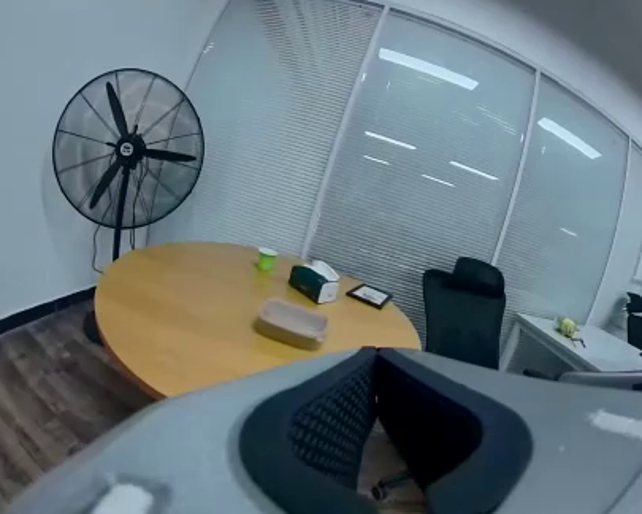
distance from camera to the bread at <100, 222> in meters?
This photo doesn't show any bread.
Give the pixel coordinates of any table.
<178, 324>
how far away is the surface at <523, 259> from the camera in this shot
[meters]
1.169 metres.
